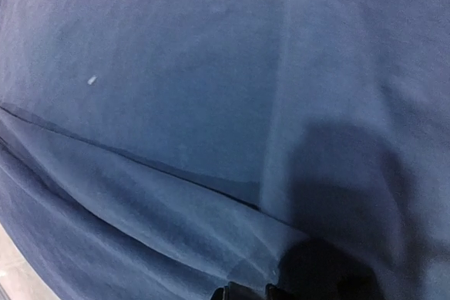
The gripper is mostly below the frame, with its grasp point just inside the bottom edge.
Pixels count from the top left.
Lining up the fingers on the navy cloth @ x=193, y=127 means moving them 22 mm to the left and 56 mm up.
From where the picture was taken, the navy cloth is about 107 mm away.
